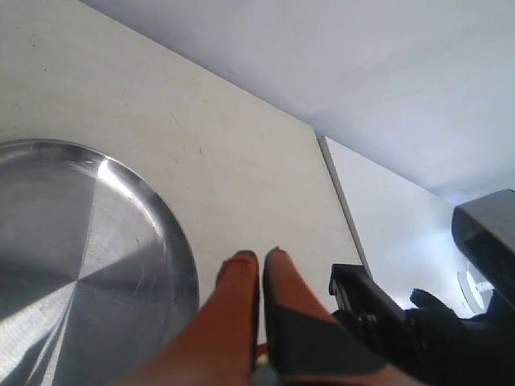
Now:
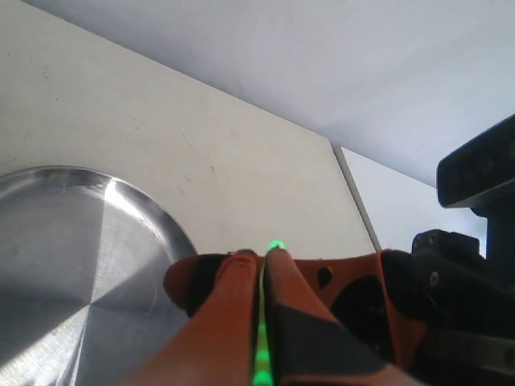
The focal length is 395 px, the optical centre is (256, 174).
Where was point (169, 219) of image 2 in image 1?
[159, 201]
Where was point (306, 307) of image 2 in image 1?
on the gripper
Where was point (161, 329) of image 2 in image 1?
[147, 308]
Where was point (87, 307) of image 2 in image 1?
[74, 283]
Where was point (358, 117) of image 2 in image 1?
[344, 109]
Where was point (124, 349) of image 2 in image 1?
[110, 326]
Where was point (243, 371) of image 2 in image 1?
on the gripper
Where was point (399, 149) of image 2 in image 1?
[380, 142]
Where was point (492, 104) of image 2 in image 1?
[472, 104]
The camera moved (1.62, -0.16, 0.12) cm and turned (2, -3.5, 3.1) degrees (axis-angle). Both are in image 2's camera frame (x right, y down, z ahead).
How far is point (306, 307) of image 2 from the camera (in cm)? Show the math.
Match in image 1: it moves with the camera, so can't triangulate
Depth ≈ 8.4 cm
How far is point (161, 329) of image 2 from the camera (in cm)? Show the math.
Match in image 1: (147, 308)
Lens distortion: small
Corrected for the turn = (147, 308) rotated by (-2, 3.5, -3.1) degrees = (179, 327)
Disparity in x = 179 - 161 = 18 px
Pixels from centre = 179 - 256 = -77 px
Depth = (focal length × move right - pixels from centre × move ahead) / disparity = (395 × 1.62 - (-77) × 0.12) / 18 = (639.9 - (-9.24)) / 18 = 649.14 / 18 = 36.1 cm
